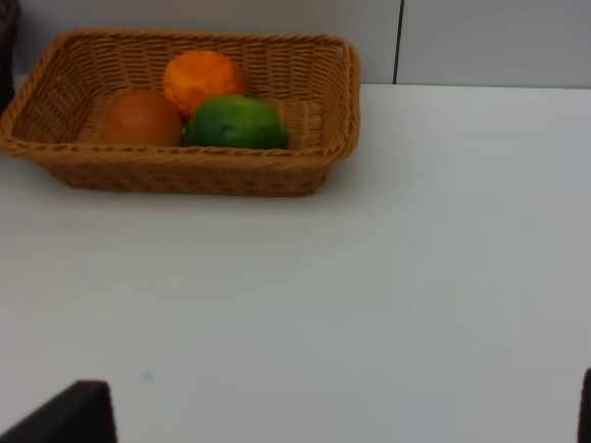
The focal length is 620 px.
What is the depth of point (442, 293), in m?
0.48
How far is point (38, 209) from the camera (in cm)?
54.3
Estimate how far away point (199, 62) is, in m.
0.57
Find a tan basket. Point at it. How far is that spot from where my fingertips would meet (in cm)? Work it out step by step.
Where the fingertips would meet: pixel (341, 401), depth ~ 12.0 cm
Tan basket: pixel (307, 134), depth ~ 61.0 cm
Forward = object depth - fingertip depth = 61.0 - 12.0 = 49.0 cm
Right of the fingertips ~ -2.3 cm
Down from the fingertips ~ -14.1 cm
Total distance = sqrt(forward**2 + right**2 + down**2) = sqrt(49.0**2 + (-2.3)**2 + (-14.1)**2) = 51.0 cm
